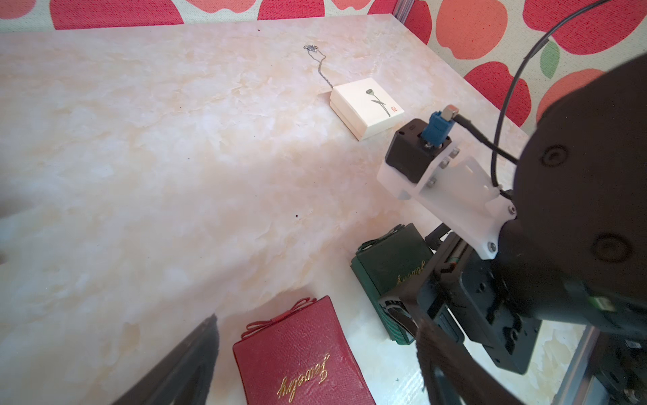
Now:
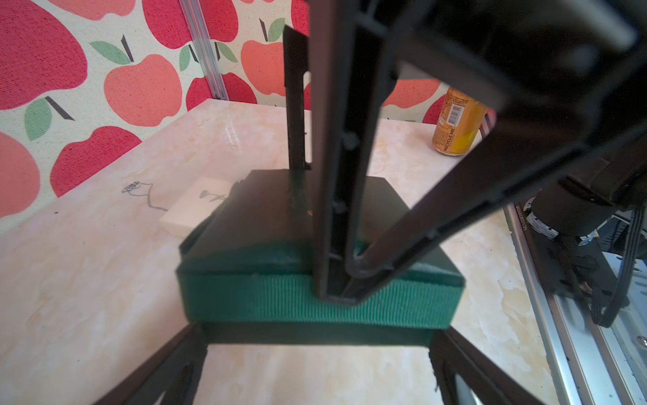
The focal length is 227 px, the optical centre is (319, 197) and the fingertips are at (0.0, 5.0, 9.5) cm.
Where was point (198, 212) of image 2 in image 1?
[362, 103]
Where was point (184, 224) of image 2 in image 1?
[352, 107]
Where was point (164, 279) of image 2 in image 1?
[314, 129]
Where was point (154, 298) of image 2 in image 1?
[305, 136]
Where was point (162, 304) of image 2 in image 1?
[308, 143]
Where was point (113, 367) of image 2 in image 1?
[272, 156]
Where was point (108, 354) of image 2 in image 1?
[271, 146]
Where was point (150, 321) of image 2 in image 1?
[299, 147]
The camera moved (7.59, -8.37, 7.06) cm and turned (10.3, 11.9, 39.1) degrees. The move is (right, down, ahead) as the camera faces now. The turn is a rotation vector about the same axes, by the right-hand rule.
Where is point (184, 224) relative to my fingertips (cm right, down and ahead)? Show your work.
In image 1: (352, 107)
Lens distortion: small
Without the rotation = (352, 107) rotated by (-10.3, -11.9, -39.1) degrees = (259, 162)
Parallax in x = 259 - 184 = 75 px
Pixels from centre = 259 - 319 = -60 px
Depth = (focal length × move right - pixels from centre × move ahead) / parallax = (227 × 7.59 - (-60) × 7.06) / 75 = (1722.93 - (-423.6)) / 75 = 2146.53 / 75 = 28.6 cm
Right of the camera = (x - centre x) × depth / focal length = (184 - 319) × 28.6 / 227 = -17.0 cm
Down from the camera = (y - centre y) × depth / focal length = (224 - 197) × 28.6 / 227 = 3.4 cm
From the fingertips = (right, down, depth) - fingertips = (-17.0, 3.4, 28.6) - (0.0, 5.0, 9.5) = (-17.0, -1.6, 19.1) cm
Between the fingers? no
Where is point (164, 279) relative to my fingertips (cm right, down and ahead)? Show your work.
In image 1: (314, 129)
Lens distortion: small, but non-square pixels can throw off triangulation
Depth by eye ≈ 28.0 cm
Right of the camera ≈ -19.1 cm
Down from the camera ≈ 9.5 cm
From the fingertips = (right, down, depth) - fingertips = (-19.1, 9.5, 28.0) - (0.0, 5.0, 9.5) = (-19.1, 4.5, 18.5) cm
Between the fingers? no
